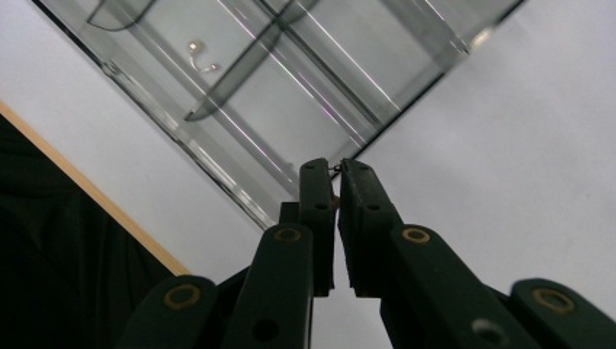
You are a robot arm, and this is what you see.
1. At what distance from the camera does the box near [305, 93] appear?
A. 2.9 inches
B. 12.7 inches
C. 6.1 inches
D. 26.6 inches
C.
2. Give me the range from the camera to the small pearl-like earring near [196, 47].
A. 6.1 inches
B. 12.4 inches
A.
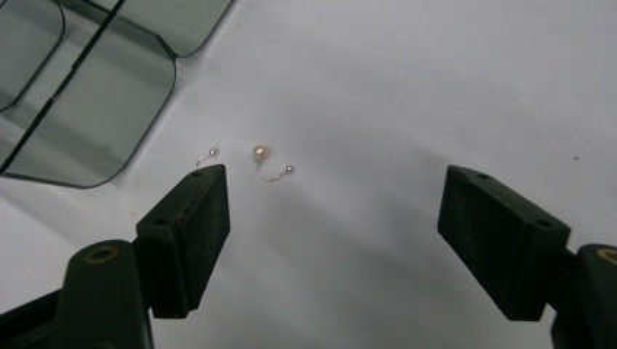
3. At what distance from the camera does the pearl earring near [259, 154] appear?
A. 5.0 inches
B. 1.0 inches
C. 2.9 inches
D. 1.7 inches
A.
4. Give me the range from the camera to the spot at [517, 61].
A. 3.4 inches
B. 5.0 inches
B.
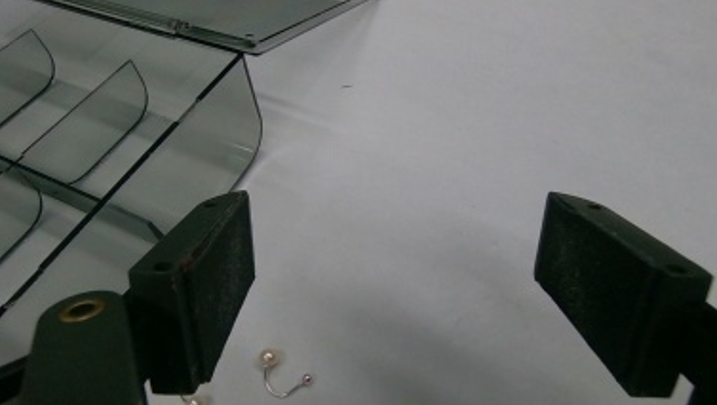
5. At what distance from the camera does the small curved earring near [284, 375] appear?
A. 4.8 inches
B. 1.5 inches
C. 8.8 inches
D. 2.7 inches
A.
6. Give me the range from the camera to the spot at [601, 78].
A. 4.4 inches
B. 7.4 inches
B.
